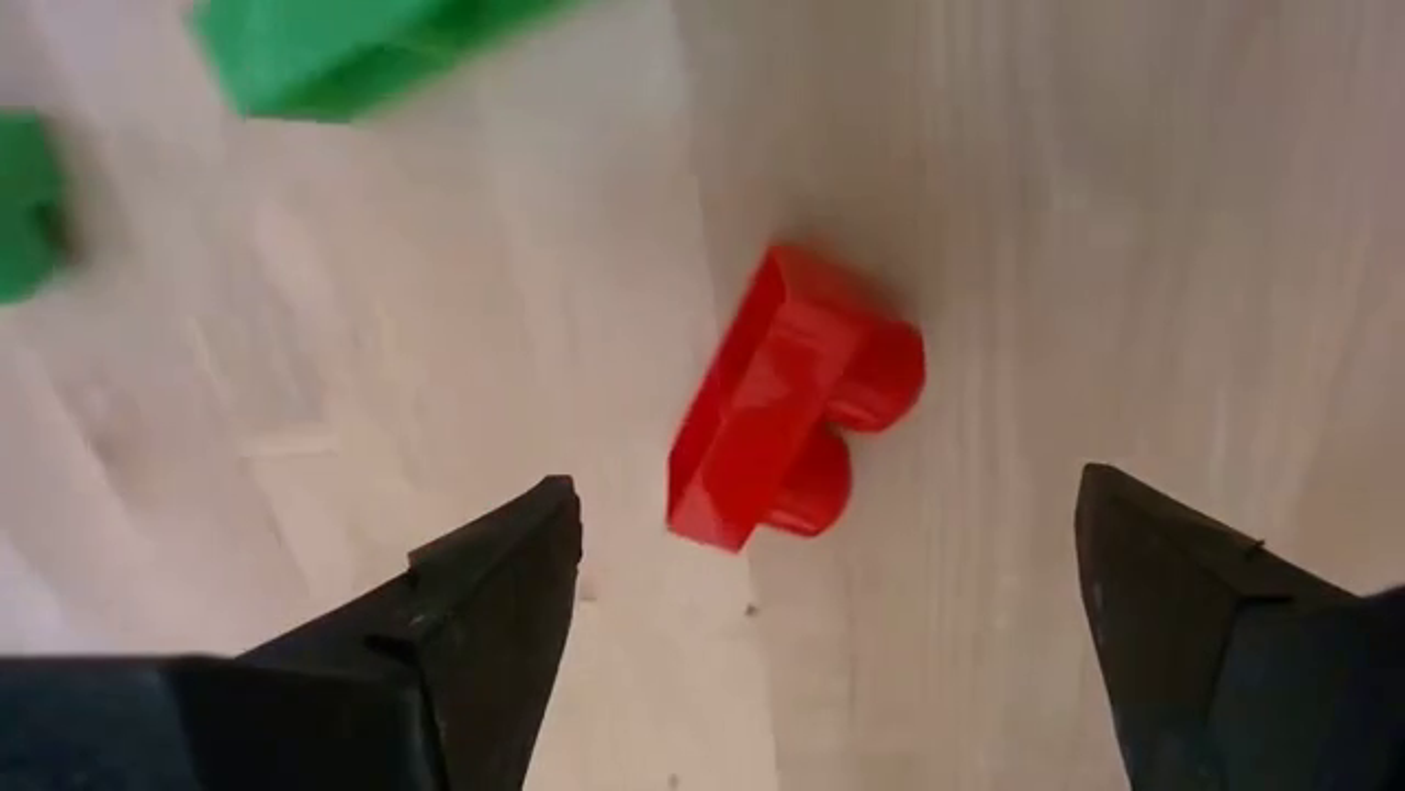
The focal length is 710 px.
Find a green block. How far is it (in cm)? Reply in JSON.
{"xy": [23, 227], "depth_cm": 16.6}
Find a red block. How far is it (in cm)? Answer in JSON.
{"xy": [817, 370], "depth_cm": 14.9}
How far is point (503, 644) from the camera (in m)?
0.08
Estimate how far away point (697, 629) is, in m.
0.22
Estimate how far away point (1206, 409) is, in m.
0.17
